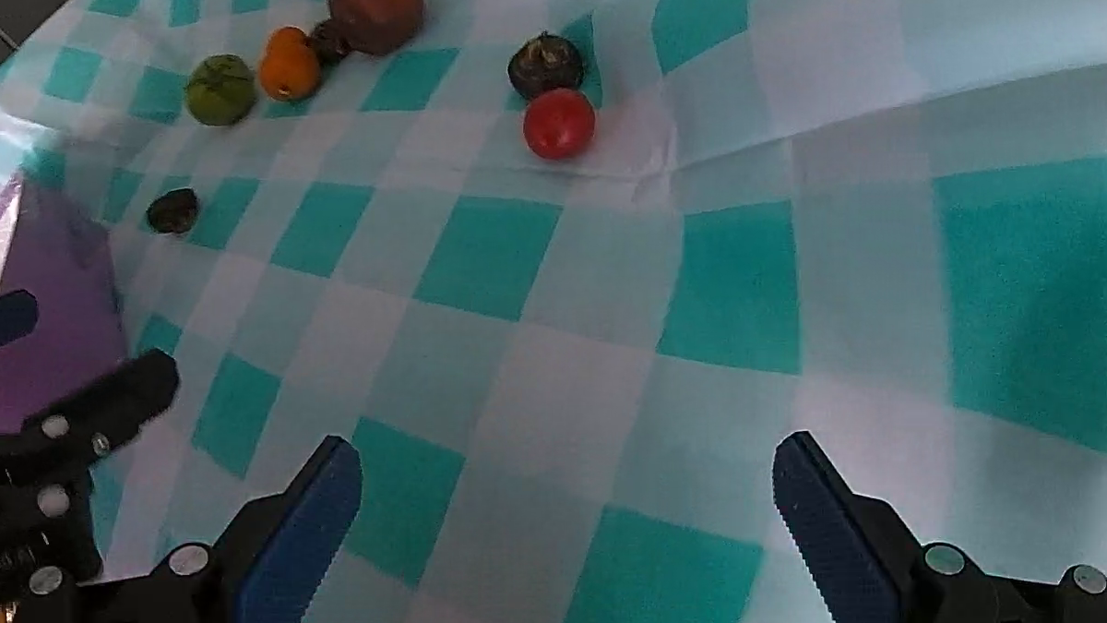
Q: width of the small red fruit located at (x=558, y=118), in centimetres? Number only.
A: 3.2
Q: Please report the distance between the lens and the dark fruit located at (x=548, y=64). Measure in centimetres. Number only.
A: 26.5
